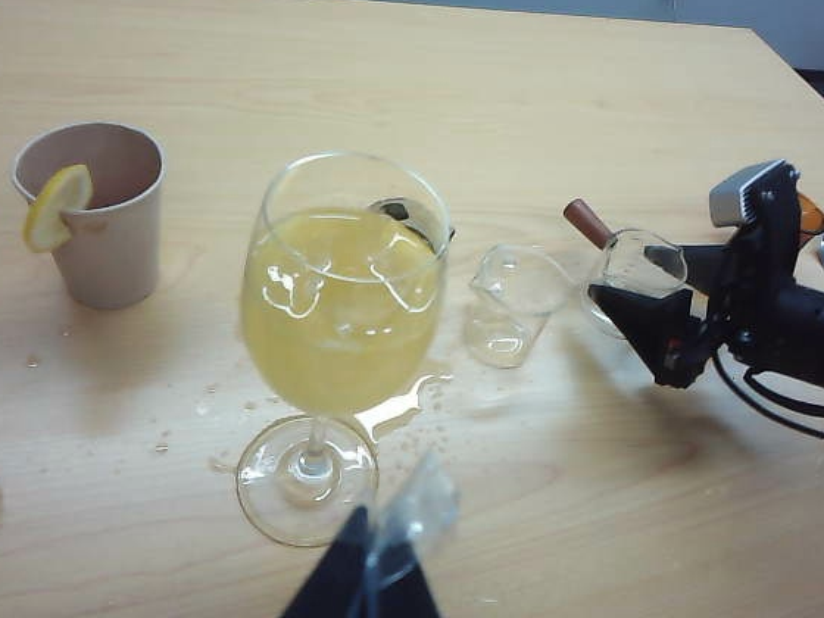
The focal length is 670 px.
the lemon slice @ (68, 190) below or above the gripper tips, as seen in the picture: above
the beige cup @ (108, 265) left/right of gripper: left
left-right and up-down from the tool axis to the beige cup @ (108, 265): left: 181mm and down: 104mm
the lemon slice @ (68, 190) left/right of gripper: left
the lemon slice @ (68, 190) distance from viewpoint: 332mm
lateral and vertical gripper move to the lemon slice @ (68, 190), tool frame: left: 176mm and down: 49mm
